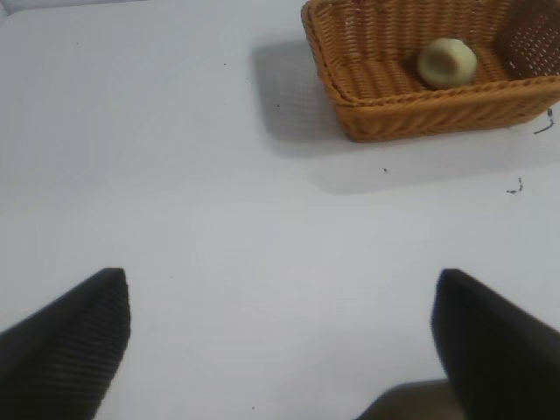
<question>need distance the spot at (167,213) to the spot at (248,81)
In inches, please. No need to be exact. Say it as you would aloud.</question>
<answer>Seven inches.</answer>
<question>Is the distance from the camera to the spot at (59,358) greater than the distance to the spot at (167,213)? Answer yes or no.</question>
<answer>No.</answer>
<question>For this image, determine the depth of the spot at (367,339). In inches, please. No need to be exact. Say it as you would aloud.</question>
<answer>Thirteen inches.</answer>
<question>Tell me the distance from the viewpoint to the spot at (30,35). In inches, please. No need to be exact. Say it as you would aloud.</question>
<answer>Twenty-two inches.</answer>
<question>How far is the spot at (30,35) from the spot at (268,363) in inches? No need to be exact. Say it as you would aloud.</question>
<answer>Twenty inches.</answer>
<question>Next, the distance between the spot at (59,358) and the spot at (212,113). In inches, please. No need to be exact. Say it as you would aloud.</question>
<answer>Sixteen inches.</answer>
<question>What depth would a depth sensor at the camera report for the spot at (268,363) in inches? No need to be exact. Say it as you would aloud.</question>
<answer>Thirteen inches.</answer>
